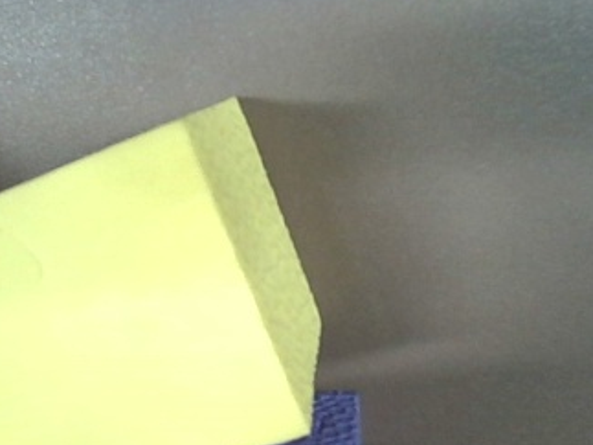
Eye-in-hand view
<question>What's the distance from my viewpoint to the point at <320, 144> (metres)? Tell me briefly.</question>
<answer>Looks like 0.17 m.</answer>
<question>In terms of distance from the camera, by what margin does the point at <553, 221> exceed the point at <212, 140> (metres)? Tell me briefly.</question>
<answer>About 0.05 m further away.</answer>
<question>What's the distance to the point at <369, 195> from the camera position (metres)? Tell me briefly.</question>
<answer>It's 0.17 m away.</answer>
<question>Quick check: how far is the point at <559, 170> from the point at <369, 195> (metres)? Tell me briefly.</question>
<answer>About 0.04 m, straight-line.</answer>
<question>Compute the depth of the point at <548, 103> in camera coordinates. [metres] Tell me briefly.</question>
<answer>Depth: 0.17 m.</answer>
